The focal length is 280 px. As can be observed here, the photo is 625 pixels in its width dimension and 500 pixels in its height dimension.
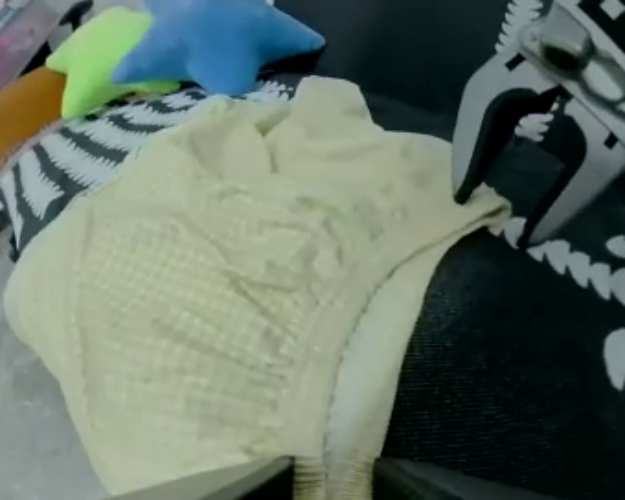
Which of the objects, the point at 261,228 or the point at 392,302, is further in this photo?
the point at 261,228

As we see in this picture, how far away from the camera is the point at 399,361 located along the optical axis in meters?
0.12

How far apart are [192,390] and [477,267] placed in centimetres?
17.2

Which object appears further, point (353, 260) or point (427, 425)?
point (353, 260)

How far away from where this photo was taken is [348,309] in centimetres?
12.4

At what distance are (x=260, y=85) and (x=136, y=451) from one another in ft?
1.83

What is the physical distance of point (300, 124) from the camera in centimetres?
23.2

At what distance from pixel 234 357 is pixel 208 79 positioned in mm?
490

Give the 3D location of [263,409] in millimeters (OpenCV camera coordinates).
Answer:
(-21, 63, 98)

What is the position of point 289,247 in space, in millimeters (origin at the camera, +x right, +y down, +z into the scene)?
(-12, -2, 143)

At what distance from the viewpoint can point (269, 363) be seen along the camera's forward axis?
0.11 metres

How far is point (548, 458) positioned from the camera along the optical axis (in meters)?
0.07

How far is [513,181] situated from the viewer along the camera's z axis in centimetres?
26.0

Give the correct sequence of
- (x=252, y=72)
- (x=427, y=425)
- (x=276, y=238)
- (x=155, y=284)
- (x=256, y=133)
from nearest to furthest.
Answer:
(x=427, y=425) → (x=155, y=284) → (x=276, y=238) → (x=256, y=133) → (x=252, y=72)

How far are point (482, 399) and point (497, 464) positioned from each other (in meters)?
0.03

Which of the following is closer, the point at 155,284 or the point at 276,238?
the point at 155,284

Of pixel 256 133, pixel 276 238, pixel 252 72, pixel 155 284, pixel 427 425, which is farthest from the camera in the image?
pixel 252 72

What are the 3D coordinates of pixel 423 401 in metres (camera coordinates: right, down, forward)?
(0.049, 0.064, 0.103)

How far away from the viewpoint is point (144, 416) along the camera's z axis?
0.310ft

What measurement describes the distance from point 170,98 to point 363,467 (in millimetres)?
604

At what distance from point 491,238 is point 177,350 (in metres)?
0.21

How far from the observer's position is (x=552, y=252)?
171 mm

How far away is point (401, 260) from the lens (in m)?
0.14
